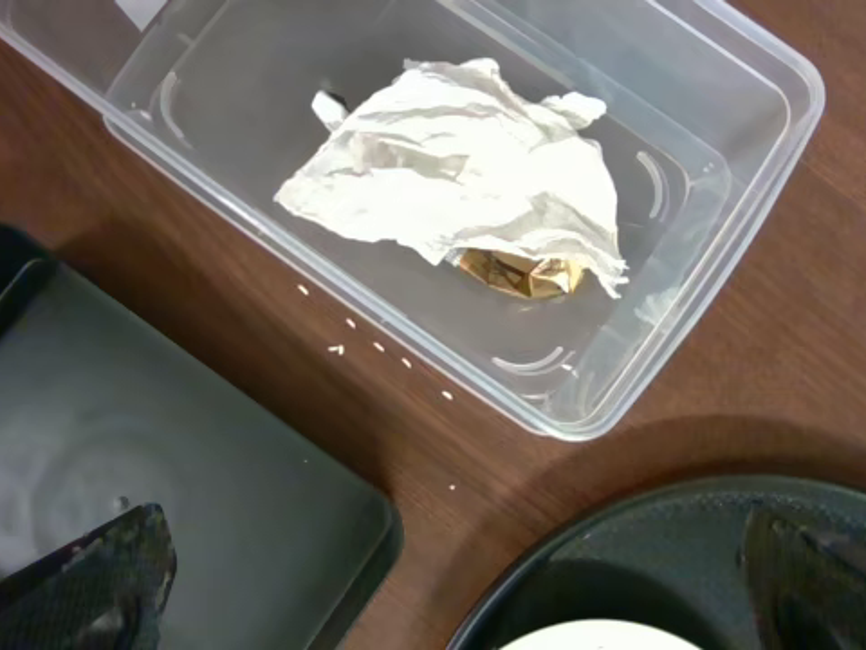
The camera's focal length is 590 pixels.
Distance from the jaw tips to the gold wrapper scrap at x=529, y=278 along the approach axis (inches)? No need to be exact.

8 inches

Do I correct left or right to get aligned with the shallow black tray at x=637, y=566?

right

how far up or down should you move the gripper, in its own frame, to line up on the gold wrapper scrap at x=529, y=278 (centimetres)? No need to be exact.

down by 4 centimetres

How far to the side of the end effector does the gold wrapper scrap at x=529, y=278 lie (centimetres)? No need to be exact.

right by 3 centimetres

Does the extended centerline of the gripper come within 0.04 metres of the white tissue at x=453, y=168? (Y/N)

Y

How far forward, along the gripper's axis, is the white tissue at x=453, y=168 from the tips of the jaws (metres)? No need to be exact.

0.23 metres

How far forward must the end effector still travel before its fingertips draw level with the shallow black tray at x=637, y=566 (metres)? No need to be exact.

0.15 metres

